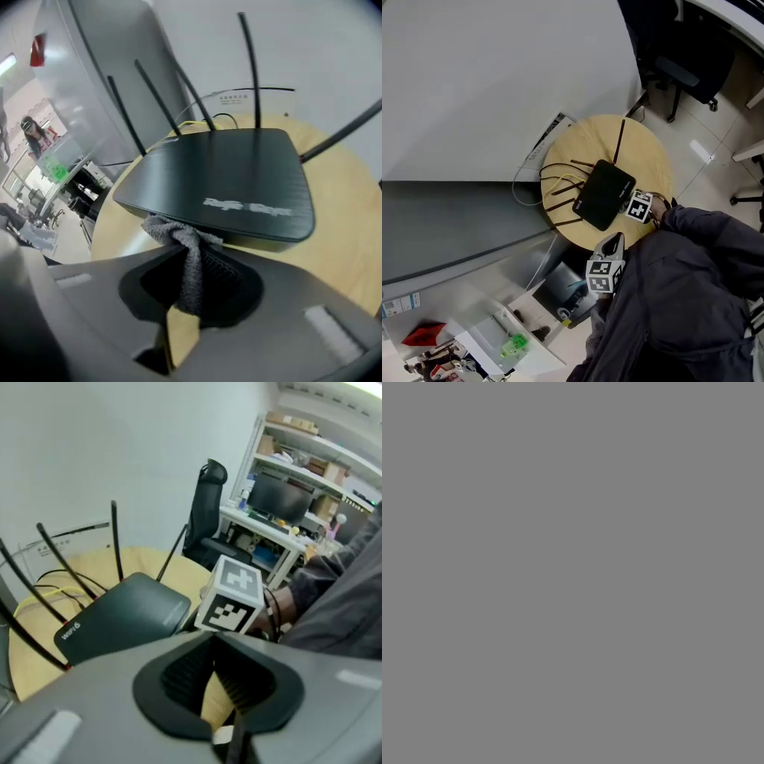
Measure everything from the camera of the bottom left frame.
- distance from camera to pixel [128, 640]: 0.23 m
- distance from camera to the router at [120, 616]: 0.26 m
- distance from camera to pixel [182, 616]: 0.29 m
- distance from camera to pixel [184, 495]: 0.70 m
